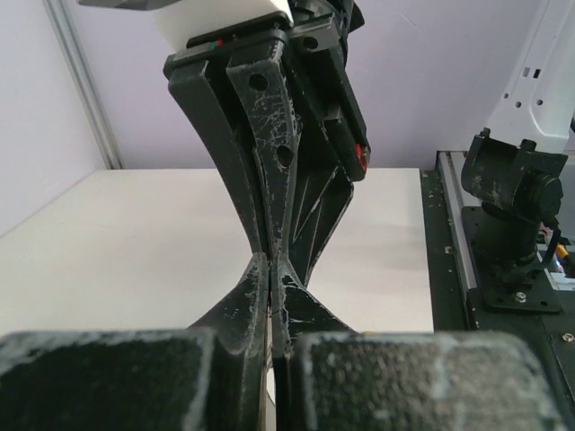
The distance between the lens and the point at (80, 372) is 31 mm.
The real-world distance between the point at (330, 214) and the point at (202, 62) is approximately 100 mm.
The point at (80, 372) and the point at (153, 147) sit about 911 mm from each other.
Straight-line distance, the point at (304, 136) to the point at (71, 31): 812 mm.
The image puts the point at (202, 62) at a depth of 157 mm.
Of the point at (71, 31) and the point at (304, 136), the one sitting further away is the point at (71, 31).
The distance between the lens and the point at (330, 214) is 210 mm.
